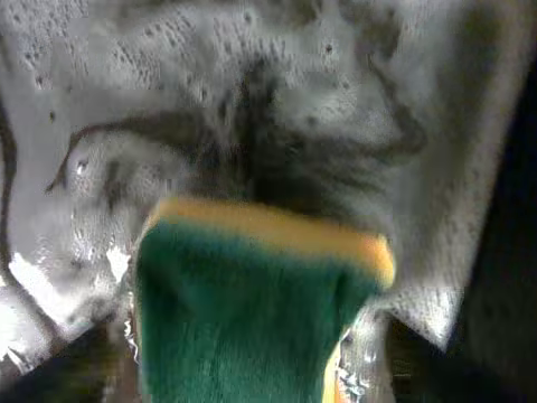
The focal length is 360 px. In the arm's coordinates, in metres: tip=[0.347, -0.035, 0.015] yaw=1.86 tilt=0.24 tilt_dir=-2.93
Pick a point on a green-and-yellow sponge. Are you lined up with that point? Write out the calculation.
Green-and-yellow sponge: pixel (250, 302)
Going straight down, the gripper lands at: (247, 330)
Offset right in the image ≈ 0.000 m
Offset up in the image ≈ 0.015 m
Image right, in the arm's axes = (cos(yaw), sin(yaw)) = (cos(1.86), sin(1.86)) = (-0.285, 0.958)
Image up, in the arm's axes = (-sin(yaw), cos(yaw)) = (-0.958, -0.285)
Move = offset right × image right + offset up × image up = 0.000 × (-0.285, 0.958) + 0.015 × (-0.958, -0.285) = (-0.014, -0.004) m
Target = tip + move = (0.347, -0.035) + (-0.014, -0.004) = (0.333, -0.039) m
Length of the move = √((-0.014)² + (-0.004)²) = 0.015 m
Lined up (within 0.02 m)? 0.015 < 0.02, so yes
